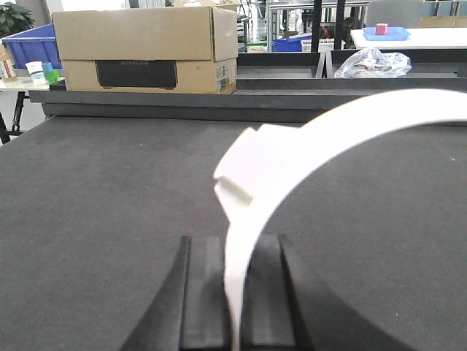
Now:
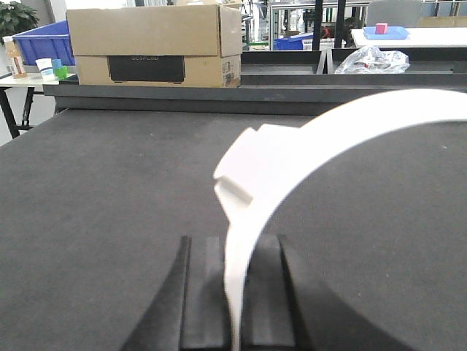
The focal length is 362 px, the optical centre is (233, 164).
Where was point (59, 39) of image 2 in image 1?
[50, 42]
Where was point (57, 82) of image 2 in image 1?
[47, 87]
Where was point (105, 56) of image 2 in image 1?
[93, 61]
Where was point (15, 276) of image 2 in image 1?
out of view
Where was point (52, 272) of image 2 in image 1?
[24, 306]
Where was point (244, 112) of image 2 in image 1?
[239, 120]
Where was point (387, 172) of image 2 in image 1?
[391, 187]
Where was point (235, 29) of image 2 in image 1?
[230, 32]
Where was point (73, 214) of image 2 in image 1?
[51, 236]
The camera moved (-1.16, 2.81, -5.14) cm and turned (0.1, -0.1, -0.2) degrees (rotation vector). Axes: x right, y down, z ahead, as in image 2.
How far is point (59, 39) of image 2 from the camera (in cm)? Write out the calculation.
Match in image 1: (50, 42)
Lens distortion: small
With the camera's turn undone = (50, 42) rotated by (-0.1, 0.1, 0.2) degrees = (51, 42)
Parallax in x = 51 - 59 = -8 px, too small to triangulate
Depth ≈ 171.1 cm
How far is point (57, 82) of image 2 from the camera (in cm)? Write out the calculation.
Match in image 1: (47, 87)
Lens distortion: small
With the camera's turn undone = (47, 87) rotated by (-0.1, 0.1, 0.2) degrees = (48, 87)
Parallax in x = 48 - 57 = -9 px, too small to triangulate
Depth ≈ 153.5 cm
